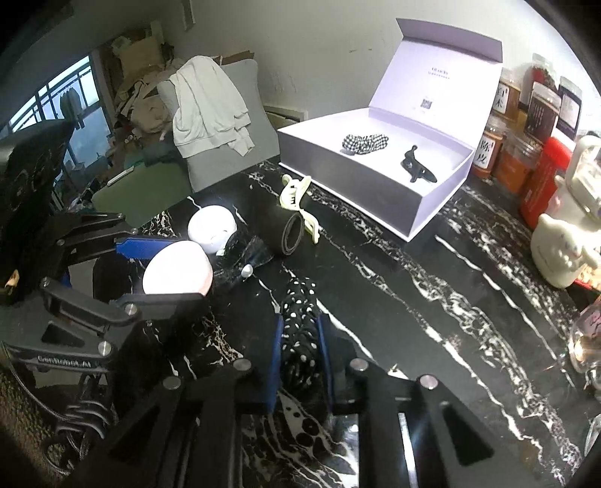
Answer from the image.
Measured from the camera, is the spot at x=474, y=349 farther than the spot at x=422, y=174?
no
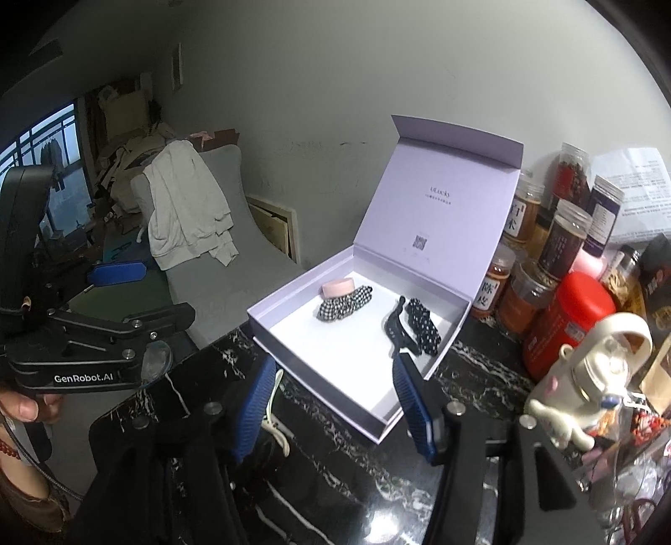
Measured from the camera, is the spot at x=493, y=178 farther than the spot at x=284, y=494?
yes
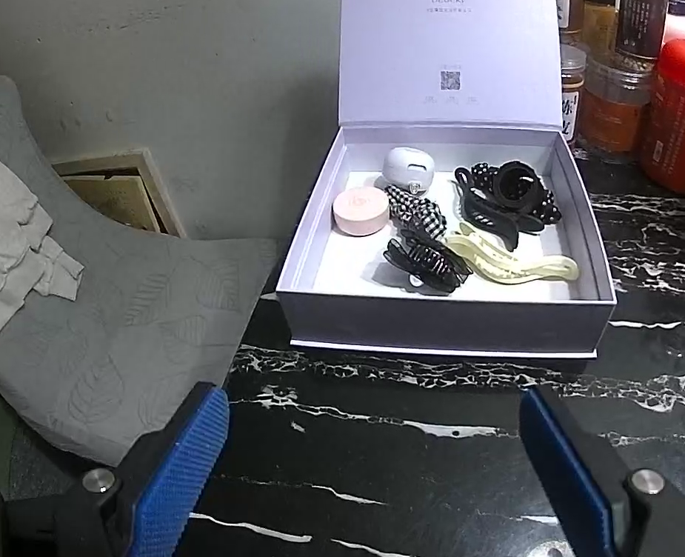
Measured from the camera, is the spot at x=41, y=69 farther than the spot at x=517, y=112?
yes
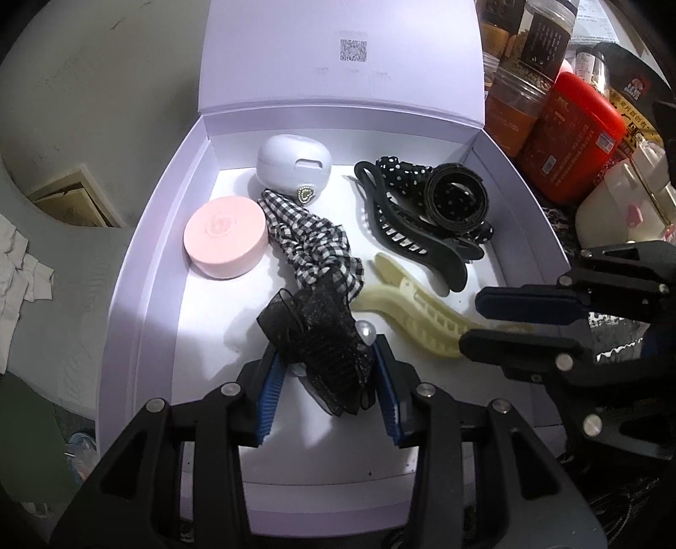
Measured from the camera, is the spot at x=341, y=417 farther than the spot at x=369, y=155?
no
